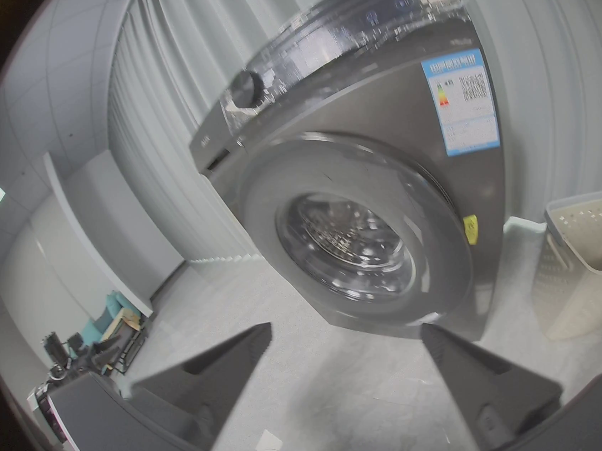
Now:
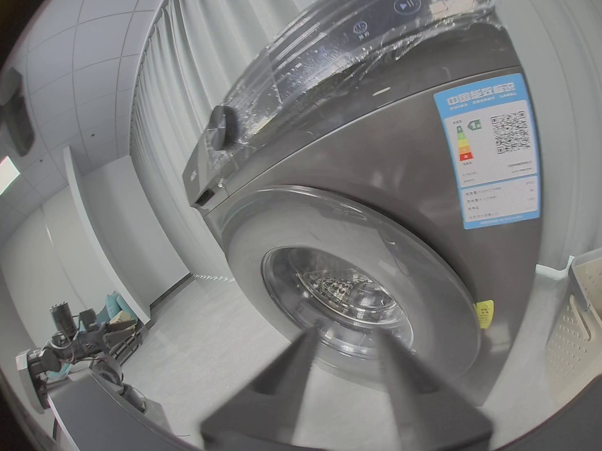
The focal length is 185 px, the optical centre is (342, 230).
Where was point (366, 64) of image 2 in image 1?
[375, 42]
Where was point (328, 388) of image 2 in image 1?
[337, 341]
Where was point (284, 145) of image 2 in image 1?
[306, 101]
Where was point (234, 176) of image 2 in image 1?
[254, 133]
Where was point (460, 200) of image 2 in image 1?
[443, 134]
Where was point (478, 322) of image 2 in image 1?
[467, 238]
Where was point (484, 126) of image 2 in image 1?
[455, 83]
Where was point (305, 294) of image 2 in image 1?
[312, 246]
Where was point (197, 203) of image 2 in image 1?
[208, 168]
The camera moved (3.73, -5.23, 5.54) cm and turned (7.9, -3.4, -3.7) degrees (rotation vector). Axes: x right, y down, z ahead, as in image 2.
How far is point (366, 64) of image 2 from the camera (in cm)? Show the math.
Same point in image 1: (375, 42)
Lens distortion: too large to triangulate
Estimated depth ≈ 10.4 cm
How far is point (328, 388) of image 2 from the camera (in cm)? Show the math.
Same point in image 1: (337, 341)
Lens distortion: too large to triangulate
Estimated depth ≈ 56.8 cm
